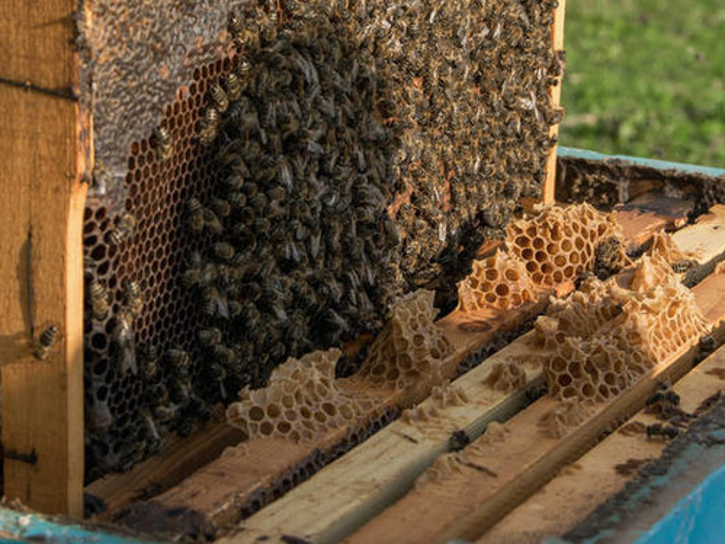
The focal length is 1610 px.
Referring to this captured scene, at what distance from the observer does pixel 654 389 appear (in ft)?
6.98

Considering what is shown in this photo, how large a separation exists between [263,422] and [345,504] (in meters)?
0.22

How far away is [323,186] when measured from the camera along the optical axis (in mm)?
2101

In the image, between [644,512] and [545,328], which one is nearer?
[644,512]

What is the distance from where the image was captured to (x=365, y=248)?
2240 millimetres

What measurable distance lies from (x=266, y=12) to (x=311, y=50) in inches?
3.3

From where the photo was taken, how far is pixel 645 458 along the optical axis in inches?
74.6

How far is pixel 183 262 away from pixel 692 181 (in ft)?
4.10

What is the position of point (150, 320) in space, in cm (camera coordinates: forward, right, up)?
(195, -25, -6)

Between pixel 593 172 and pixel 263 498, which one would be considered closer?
pixel 263 498

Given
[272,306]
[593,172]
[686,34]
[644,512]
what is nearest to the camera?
[644,512]

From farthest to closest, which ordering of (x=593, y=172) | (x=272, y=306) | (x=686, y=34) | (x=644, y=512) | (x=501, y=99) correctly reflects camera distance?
(x=686, y=34)
(x=593, y=172)
(x=501, y=99)
(x=272, y=306)
(x=644, y=512)

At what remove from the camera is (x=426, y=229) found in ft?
7.87

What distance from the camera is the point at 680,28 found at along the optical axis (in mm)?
6957

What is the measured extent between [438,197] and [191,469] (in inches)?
25.6

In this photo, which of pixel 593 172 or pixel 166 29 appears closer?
pixel 166 29

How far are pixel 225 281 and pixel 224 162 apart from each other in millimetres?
152

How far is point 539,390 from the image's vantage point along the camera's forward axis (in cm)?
218

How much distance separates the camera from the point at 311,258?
2123 millimetres

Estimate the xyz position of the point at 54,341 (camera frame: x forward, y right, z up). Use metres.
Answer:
(1.75, -0.33, -0.07)

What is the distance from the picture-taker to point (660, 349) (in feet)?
7.13

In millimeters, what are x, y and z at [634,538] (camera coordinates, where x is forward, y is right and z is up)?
(1600, 268, -263)

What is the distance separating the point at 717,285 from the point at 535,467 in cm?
68
